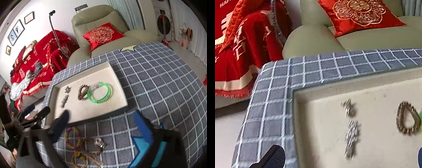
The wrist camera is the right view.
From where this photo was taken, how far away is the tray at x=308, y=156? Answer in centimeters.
About 20.6 cm from the camera.
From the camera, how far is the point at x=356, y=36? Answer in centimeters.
I'd say 75.0 cm.
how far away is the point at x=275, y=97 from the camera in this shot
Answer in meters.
Somewhere near 0.318 m.
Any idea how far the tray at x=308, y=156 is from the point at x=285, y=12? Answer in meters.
Approximately 1.372 m.
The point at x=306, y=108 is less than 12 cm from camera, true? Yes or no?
No
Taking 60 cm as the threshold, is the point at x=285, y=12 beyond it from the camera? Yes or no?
Yes
